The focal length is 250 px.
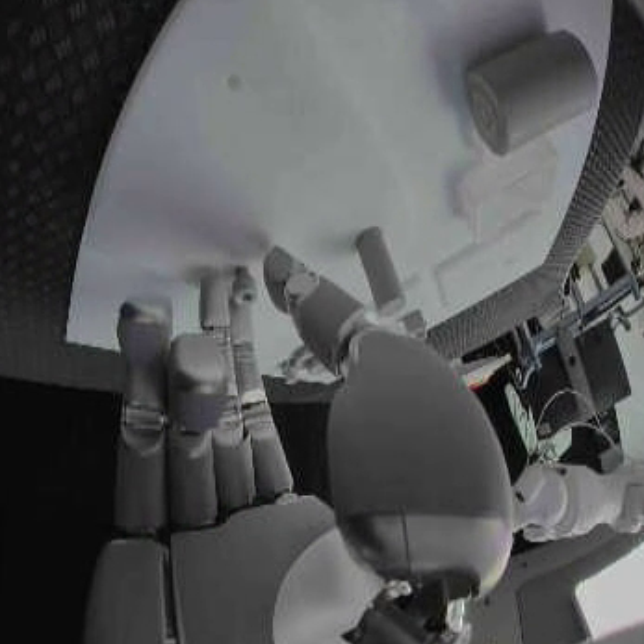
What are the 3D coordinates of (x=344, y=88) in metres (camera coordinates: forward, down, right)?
(0.084, -0.075, 0.010)

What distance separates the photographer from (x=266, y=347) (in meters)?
0.243

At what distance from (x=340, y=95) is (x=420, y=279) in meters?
0.166

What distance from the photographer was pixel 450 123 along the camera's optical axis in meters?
0.103

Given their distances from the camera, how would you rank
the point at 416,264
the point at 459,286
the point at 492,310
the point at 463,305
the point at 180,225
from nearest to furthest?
the point at 180,225 → the point at 416,264 → the point at 459,286 → the point at 463,305 → the point at 492,310

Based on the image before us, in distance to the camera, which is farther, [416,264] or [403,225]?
[416,264]

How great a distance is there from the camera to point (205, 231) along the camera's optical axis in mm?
111

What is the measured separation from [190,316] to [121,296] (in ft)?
0.163

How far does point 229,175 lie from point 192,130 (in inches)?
0.89

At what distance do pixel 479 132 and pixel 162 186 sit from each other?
14.0 cm

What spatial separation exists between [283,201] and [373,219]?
0.059 meters

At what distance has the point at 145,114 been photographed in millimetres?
61

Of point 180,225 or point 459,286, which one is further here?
point 459,286

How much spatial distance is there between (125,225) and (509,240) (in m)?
0.287

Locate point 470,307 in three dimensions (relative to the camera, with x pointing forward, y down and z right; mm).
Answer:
(343, -22, 227)

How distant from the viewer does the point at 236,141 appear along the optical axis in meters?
0.085

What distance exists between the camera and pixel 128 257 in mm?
101

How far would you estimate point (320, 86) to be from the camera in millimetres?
79

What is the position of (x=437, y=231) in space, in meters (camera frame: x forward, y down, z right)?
(0.171, -0.055, 0.086)

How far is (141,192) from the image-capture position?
3.21 inches

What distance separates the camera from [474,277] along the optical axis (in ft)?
0.797

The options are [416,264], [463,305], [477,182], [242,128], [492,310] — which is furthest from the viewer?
[492,310]

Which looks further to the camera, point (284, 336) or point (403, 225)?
point (284, 336)
